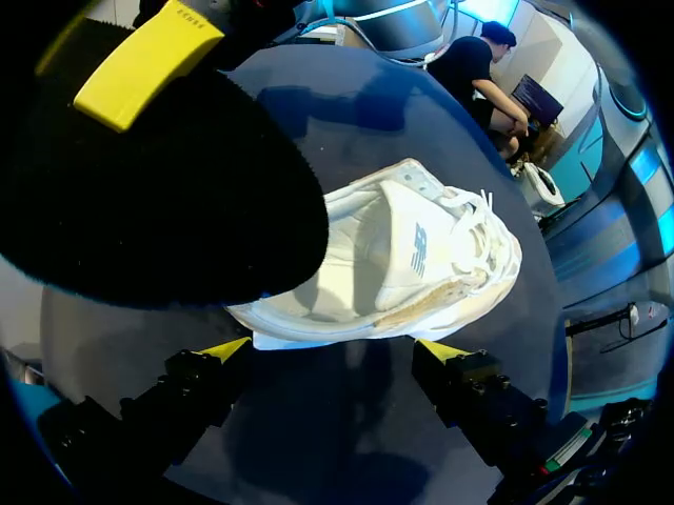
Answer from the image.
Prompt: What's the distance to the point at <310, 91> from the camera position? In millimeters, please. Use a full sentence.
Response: The depth of the point at <310, 91> is 343mm.

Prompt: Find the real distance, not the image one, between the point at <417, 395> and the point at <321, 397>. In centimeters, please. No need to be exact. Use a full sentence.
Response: The real-world distance between the point at <417, 395> and the point at <321, 397> is approximately 9cm.

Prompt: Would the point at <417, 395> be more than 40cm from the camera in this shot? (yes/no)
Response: no

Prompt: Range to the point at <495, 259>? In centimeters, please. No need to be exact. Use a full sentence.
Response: From where the picture was taken, the point at <495, 259> is about 13cm away.

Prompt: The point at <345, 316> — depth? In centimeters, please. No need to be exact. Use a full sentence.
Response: In camera coordinates, the point at <345, 316> has a depth of 16cm.

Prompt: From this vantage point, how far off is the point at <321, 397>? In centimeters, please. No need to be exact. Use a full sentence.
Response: In camera coordinates, the point at <321, 397> has a depth of 16cm.

